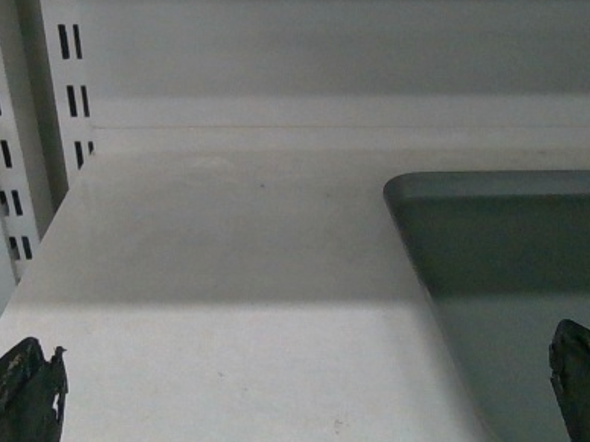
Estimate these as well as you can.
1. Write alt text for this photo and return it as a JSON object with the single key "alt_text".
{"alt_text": "A robot gripper's view of a white shelf with slotted metal uprights on the left and a dark grey-green tray on the right."}
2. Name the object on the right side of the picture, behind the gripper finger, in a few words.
a dark grey-green tray
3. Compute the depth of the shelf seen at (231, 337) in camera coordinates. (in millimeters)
Approximately 319 mm
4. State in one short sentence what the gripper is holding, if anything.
The gripper isn't holding anything.
